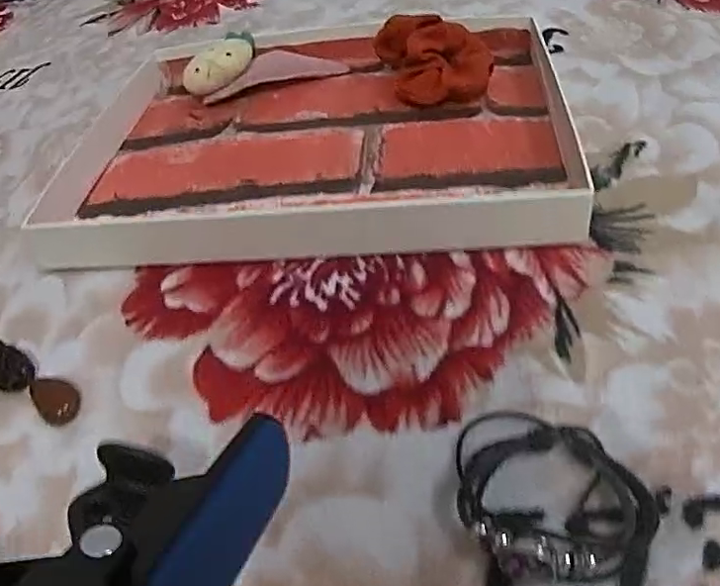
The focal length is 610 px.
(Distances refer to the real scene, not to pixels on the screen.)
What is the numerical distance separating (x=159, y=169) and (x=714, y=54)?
439 millimetres

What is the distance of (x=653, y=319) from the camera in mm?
262

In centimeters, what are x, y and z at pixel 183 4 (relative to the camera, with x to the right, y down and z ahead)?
(-24.0, -34.2, 68.0)

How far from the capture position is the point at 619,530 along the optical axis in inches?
7.78

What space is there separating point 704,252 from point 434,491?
187 mm

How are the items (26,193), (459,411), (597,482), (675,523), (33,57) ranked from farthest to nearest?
1. (33,57)
2. (26,193)
3. (459,411)
4. (597,482)
5. (675,523)

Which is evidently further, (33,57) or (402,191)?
(33,57)

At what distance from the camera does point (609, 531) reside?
199 millimetres

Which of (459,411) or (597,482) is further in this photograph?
(459,411)

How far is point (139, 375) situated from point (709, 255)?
0.980 ft

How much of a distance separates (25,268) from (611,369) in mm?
359

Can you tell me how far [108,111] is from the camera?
42.9cm

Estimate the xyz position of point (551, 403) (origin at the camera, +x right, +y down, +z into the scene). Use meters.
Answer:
(0.078, 0.047, 0.244)

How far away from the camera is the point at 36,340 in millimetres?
321

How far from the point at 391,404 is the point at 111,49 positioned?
22.15 inches

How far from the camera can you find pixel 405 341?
0.928 ft

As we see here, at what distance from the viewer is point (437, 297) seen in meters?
0.30

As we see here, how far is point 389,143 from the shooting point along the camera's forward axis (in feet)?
1.28

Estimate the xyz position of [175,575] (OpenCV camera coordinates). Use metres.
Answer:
(-0.029, 0.040, 0.078)

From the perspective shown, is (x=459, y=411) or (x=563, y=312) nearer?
(x=459, y=411)

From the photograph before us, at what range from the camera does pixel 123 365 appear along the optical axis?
0.30m

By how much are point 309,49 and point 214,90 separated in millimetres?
89

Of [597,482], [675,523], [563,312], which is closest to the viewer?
[675,523]
